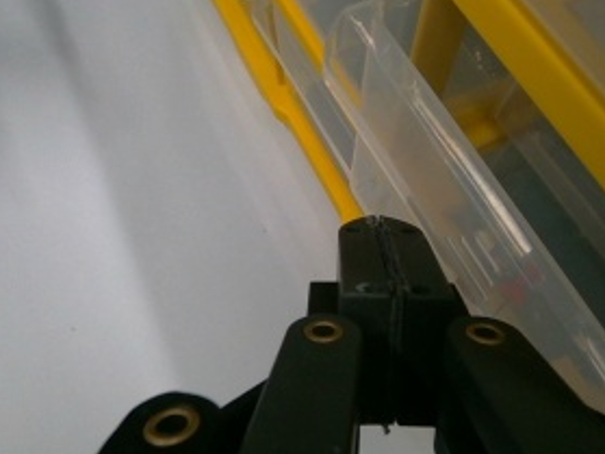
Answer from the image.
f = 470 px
<question>Which is closer: point (x=211, y=329), point (x=163, y=85)?</question>
<answer>Point (x=211, y=329)</answer>
<question>Depth order question: does point (x=319, y=142) come after point (x=506, y=57) going away from the camera? Yes or no?</question>
<answer>Yes</answer>
<question>Could you work out the distance between point (x=163, y=135) and point (x=133, y=135) (cm)?</question>
<answer>2.1 centimeters</answer>
<question>Along the viewing direction, how far away is point (x=24, y=16) (cm)?</question>
<answer>37.8 centimeters</answer>
<question>Estimate the camera's range to point (x=133, y=135). Use cm.</question>
<answer>33.2 centimeters</answer>
